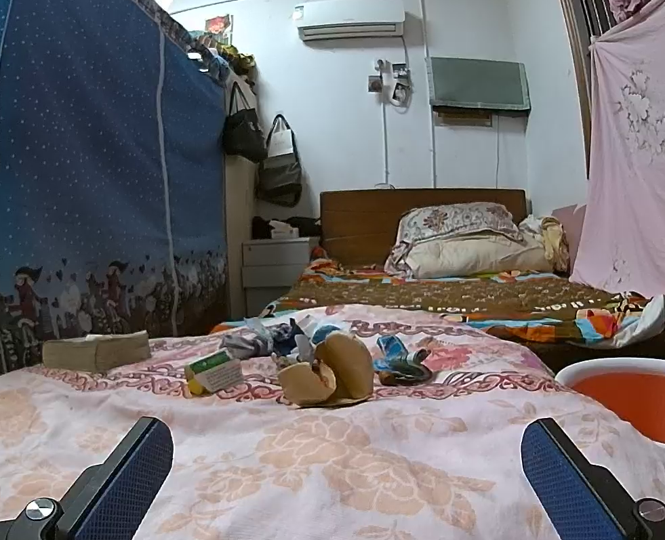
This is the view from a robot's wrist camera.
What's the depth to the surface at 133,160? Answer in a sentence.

The estimated depth of the surface at 133,160 from the camera is 1.21 m.

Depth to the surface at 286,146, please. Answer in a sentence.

The camera is separated from the surface at 286,146 by 2.81 m.

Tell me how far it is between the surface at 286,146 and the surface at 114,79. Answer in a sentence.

Between the surface at 286,146 and the surface at 114,79, the distance is 1.79 m.

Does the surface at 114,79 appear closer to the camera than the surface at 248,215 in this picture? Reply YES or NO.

YES

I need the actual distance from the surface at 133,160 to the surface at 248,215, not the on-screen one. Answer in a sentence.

The straight-line distance between the surface at 133,160 and the surface at 248,215 is 1.39 m.

